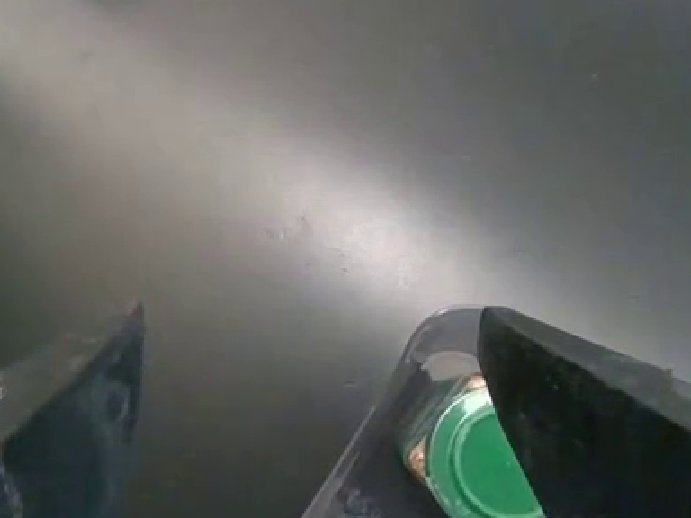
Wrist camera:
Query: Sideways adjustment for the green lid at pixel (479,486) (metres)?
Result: 0.052 m right
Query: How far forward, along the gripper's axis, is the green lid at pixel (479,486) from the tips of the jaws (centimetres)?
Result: 3.4 cm
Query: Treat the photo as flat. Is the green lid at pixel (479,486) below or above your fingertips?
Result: below
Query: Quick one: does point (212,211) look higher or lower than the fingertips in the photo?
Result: higher
